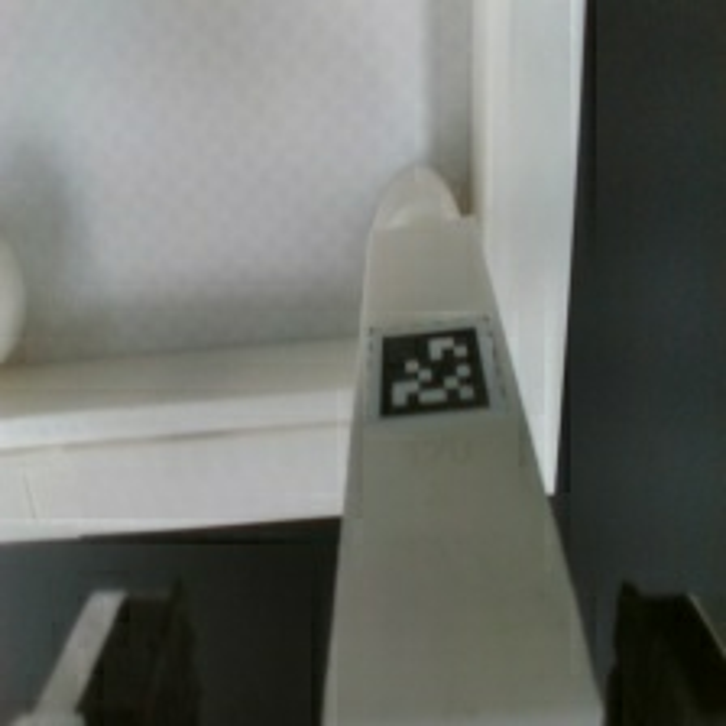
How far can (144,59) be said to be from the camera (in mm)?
174

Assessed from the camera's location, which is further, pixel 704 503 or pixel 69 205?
pixel 704 503

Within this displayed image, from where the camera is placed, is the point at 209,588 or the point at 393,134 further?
the point at 209,588

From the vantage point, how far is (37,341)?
19.8 centimetres

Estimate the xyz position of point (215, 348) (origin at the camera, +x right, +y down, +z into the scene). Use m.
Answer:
(-0.059, -0.002, 0.198)

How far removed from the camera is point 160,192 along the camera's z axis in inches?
7.28

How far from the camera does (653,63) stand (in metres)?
0.174

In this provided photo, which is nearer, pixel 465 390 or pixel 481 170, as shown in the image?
pixel 465 390

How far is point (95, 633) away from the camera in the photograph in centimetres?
7.5

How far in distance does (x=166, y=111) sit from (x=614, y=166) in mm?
157

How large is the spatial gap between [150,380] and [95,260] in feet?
0.107

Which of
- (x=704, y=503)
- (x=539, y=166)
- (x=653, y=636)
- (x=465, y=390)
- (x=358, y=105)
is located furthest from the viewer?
(x=704, y=503)

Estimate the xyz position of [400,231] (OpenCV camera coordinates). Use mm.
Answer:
(9, -21, 150)

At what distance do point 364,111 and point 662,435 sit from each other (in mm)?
140

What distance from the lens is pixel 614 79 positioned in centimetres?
17.5

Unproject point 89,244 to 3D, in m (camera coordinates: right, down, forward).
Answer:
(-0.103, -0.023, 0.189)

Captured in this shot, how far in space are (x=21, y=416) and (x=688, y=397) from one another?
0.825 ft

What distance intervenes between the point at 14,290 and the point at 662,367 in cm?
24.7

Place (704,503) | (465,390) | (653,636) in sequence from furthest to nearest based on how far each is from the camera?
(704,503) → (465,390) → (653,636)

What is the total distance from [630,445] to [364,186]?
123 millimetres

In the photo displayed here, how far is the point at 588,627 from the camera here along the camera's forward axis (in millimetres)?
231

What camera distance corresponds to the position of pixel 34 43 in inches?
6.82

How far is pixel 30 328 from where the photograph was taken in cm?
19.7
